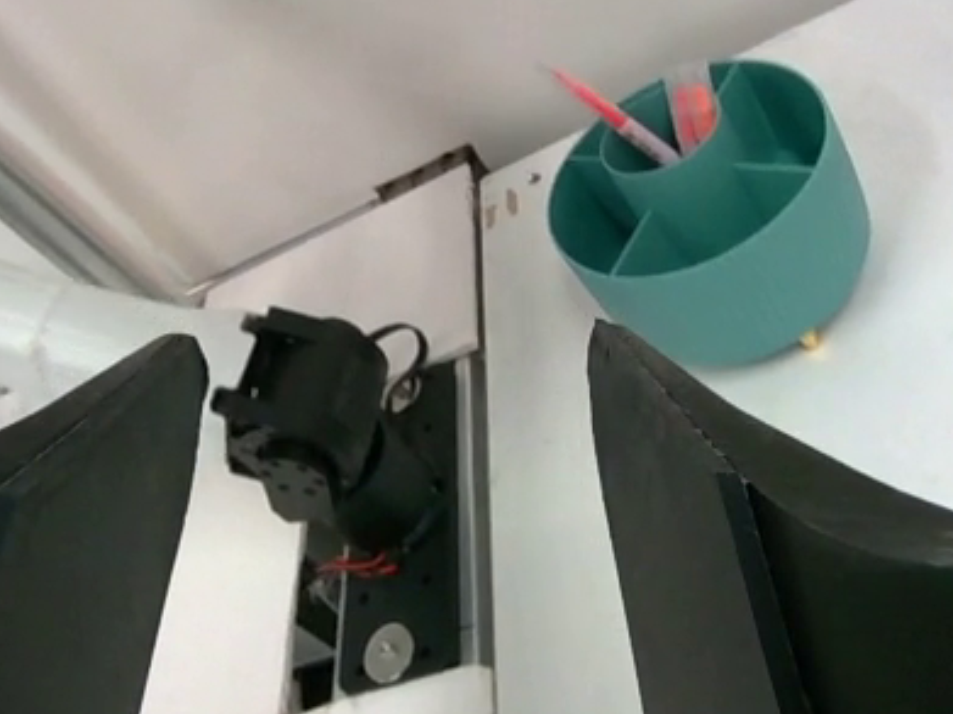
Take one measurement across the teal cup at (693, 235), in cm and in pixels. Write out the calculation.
Actual span ≈ 13.3 cm
Edge pixels: (589, 287), (848, 158)
Span in pixels = √((848 − 589)² + (287 − 158)²) = 289 px
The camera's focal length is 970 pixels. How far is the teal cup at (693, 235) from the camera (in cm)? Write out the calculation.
Distance = focal length × actual span ÷ span in pixels = 970 × 13.3 ÷ 289 = 44.6 cm
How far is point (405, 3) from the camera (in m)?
0.693
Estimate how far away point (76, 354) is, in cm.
45.1
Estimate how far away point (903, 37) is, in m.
0.584
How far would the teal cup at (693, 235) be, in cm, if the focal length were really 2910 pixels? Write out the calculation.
Distance = focal length × actual span ÷ span in pixels = 2910 × 13.3 ÷ 289 = 133.9 cm
